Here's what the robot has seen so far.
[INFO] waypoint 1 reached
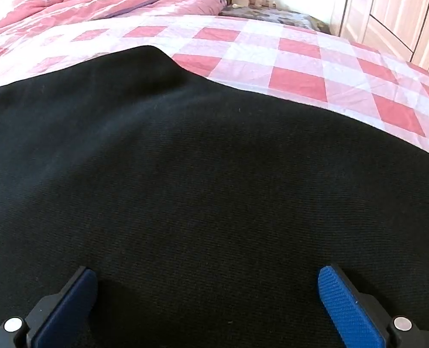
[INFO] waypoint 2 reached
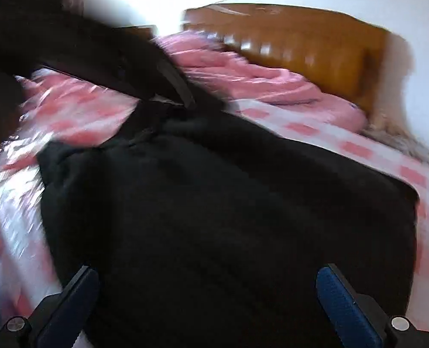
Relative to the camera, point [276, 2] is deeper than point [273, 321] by 1566 millimeters.
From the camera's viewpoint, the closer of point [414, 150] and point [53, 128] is point [53, 128].
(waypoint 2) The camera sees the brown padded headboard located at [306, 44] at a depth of 1546 millimeters.
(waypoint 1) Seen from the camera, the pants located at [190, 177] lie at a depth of 137 millimeters.
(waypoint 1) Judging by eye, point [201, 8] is 1044 millimeters from the camera.
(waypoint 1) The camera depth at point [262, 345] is 85 millimeters.
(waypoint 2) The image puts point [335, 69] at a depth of 1459 millimeters.
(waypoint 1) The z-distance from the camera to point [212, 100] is 179 millimeters.
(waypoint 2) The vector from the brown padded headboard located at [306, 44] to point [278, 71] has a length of 347 millimeters.
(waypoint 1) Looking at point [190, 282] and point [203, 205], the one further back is point [203, 205].
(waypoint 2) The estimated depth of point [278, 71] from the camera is 1476 millimeters.
